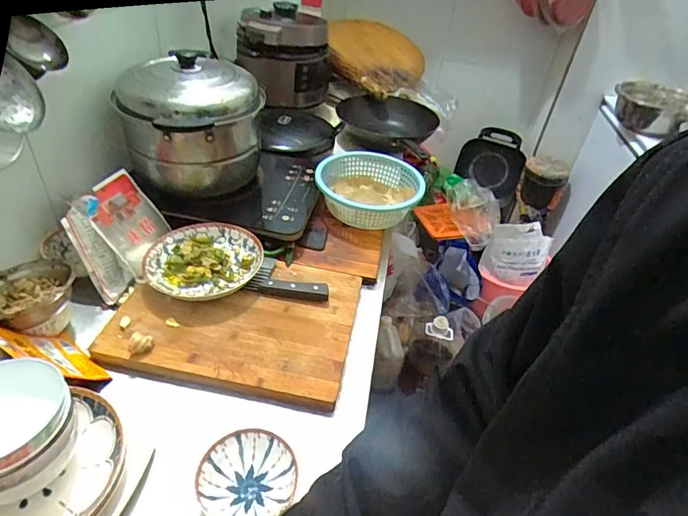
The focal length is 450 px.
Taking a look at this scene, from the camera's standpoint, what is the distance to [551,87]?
2284mm

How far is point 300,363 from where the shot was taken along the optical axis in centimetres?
68.2

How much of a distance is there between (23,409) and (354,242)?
2.053ft

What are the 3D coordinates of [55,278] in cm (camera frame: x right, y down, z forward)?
(-45.8, 3.2, 71.0)

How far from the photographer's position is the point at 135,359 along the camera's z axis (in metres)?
0.654

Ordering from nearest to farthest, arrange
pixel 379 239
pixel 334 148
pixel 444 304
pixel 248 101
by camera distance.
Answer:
1. pixel 248 101
2. pixel 379 239
3. pixel 334 148
4. pixel 444 304

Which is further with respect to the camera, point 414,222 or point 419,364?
point 414,222

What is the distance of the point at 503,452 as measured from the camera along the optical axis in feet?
0.789

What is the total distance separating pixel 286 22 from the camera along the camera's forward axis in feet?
3.978

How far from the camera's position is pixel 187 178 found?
2.805ft

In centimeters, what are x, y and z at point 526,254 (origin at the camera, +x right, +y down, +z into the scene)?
(76.5, -1.5, 187.3)

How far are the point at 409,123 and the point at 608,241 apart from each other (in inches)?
55.85

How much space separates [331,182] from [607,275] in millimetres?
920

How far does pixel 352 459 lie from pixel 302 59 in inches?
41.57

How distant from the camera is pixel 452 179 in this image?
2.114m

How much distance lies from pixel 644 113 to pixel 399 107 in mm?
792

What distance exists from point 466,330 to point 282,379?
1.107 metres

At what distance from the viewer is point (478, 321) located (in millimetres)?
1636

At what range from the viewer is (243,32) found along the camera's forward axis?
122.5cm

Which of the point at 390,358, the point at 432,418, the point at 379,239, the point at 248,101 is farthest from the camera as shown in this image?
the point at 390,358

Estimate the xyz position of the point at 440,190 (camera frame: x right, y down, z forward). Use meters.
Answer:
(0.448, -0.312, 2.087)

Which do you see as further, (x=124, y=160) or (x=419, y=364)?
(x=419, y=364)

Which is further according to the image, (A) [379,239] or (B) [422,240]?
(B) [422,240]
